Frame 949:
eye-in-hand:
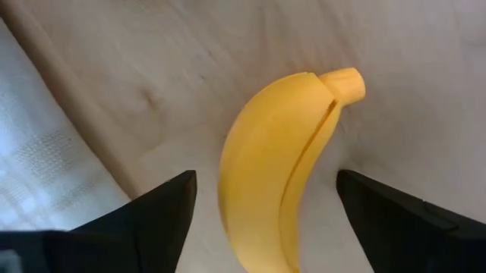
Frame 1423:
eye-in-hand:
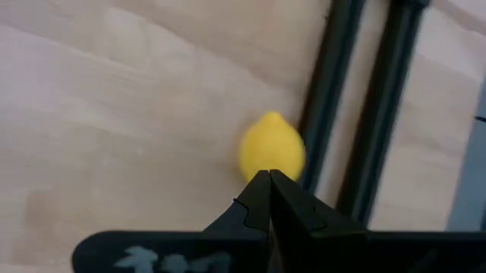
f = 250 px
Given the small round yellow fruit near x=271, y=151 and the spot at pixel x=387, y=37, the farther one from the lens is the spot at pixel x=387, y=37.
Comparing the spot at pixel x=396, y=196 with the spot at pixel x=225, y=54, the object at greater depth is the spot at pixel x=396, y=196.
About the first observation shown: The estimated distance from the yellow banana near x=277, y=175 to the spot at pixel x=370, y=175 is 41 millimetres.
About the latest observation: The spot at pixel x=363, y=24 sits 190 millimetres from the camera.
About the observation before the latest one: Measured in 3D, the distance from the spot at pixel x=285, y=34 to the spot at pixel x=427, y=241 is 72 millimetres.
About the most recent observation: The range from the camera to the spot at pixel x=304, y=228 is 59 millimetres.
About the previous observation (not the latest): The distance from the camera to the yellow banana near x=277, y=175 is 83 millimetres.
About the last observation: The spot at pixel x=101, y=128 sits 152 millimetres from the camera.
